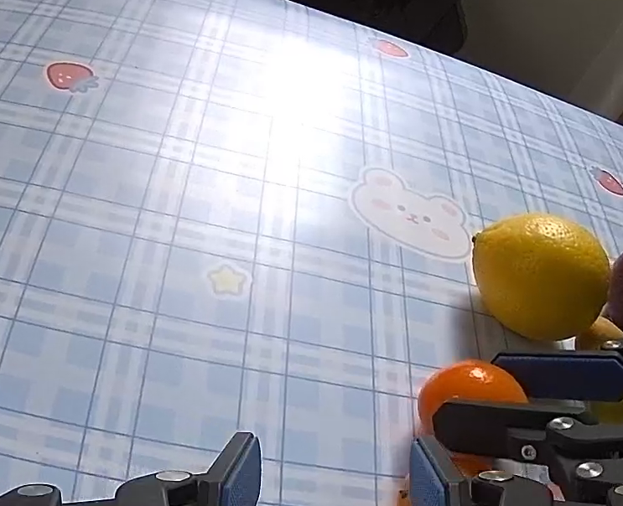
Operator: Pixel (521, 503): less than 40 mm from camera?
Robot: nope
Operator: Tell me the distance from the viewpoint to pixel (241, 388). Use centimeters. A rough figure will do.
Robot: 22 cm
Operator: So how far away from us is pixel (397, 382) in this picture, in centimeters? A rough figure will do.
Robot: 24 cm
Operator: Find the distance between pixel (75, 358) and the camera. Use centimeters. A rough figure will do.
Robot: 20 cm
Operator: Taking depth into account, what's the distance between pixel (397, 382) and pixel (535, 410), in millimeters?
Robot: 74 mm
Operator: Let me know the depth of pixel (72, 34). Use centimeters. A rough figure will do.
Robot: 32 cm
